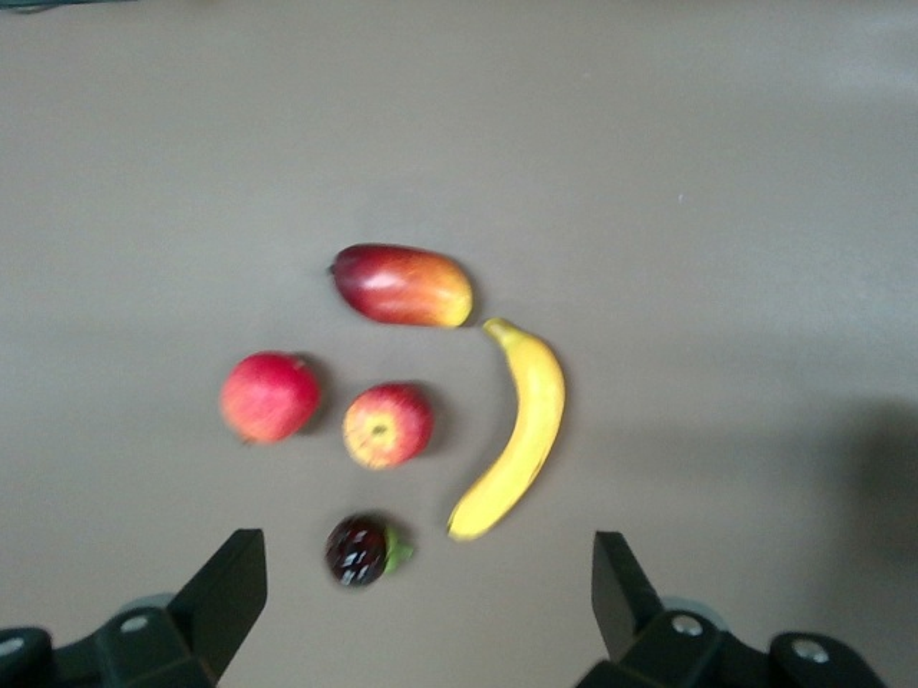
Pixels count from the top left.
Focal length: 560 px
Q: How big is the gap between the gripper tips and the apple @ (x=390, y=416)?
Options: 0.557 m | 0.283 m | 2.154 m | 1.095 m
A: 0.283 m
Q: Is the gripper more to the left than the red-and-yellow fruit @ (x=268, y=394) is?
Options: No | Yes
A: No
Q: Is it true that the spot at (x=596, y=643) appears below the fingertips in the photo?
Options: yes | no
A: yes
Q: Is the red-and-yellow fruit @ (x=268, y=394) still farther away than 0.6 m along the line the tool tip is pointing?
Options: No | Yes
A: No
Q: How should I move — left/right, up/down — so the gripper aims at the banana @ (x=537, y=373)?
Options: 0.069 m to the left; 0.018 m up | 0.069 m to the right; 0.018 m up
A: 0.069 m to the right; 0.018 m up
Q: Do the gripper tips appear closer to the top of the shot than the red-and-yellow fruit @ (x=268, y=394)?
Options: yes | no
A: no
